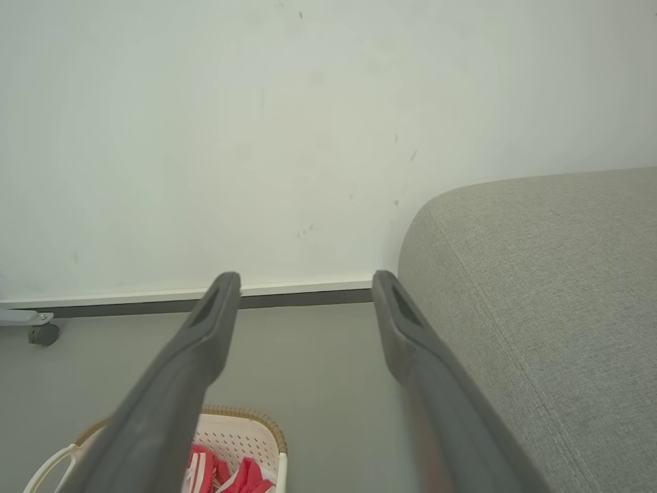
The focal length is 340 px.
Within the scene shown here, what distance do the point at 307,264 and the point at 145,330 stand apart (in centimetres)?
44.6

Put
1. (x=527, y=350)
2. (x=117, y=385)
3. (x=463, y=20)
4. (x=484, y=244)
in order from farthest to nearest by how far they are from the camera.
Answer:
(x=117, y=385) → (x=463, y=20) → (x=484, y=244) → (x=527, y=350)

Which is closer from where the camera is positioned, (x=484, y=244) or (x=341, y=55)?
(x=484, y=244)

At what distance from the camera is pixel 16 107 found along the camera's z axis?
2.017 ft

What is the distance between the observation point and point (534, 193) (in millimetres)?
438

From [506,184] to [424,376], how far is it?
49.3cm

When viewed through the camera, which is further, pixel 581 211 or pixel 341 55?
pixel 341 55

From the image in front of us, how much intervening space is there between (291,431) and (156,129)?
0.611m

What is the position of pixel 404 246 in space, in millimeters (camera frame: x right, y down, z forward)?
(129, 1, 561)

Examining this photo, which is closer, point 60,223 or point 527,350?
point 527,350

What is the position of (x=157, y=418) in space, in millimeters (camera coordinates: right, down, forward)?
(-34, 34, 61)

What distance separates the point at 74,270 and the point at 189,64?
581 mm

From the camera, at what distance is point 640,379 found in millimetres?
205

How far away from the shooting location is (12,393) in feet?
2.159

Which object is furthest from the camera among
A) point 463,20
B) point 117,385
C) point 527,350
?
point 117,385

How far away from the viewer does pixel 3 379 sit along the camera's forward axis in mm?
693

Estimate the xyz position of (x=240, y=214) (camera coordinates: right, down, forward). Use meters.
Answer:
(-0.188, -0.068, 0.710)

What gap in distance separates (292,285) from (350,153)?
0.329 meters

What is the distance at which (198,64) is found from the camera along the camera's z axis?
1.897 ft

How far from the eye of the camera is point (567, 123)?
23.75 inches

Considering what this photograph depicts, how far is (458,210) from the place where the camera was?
17.88 inches

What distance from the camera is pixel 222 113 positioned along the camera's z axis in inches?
24.23

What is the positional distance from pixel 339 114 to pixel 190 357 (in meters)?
0.597
